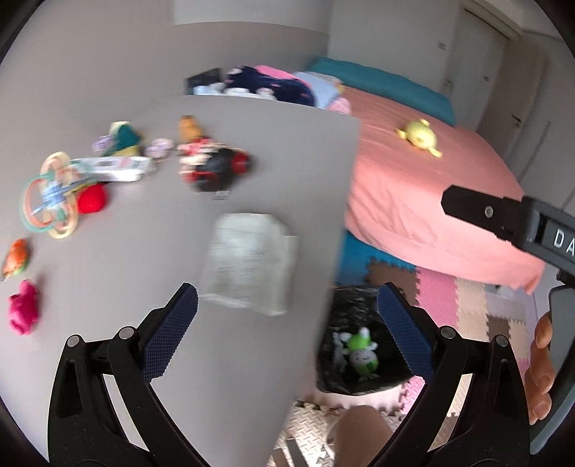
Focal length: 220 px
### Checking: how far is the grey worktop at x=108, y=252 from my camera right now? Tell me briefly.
It's roughly 17.9 centimeters from the lens.

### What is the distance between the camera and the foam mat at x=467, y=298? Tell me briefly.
I'd estimate 91.4 centimeters.

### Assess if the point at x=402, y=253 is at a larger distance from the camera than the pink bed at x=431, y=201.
yes

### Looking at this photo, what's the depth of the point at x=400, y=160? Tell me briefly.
Around 84.0 centimeters.

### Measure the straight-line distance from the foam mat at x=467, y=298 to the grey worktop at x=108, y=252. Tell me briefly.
The distance is about 146.5 centimeters.

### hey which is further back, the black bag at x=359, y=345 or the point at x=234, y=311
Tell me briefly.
The black bag at x=359, y=345, I'd say.

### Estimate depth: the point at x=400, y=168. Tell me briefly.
It's about 79.8 centimeters away.

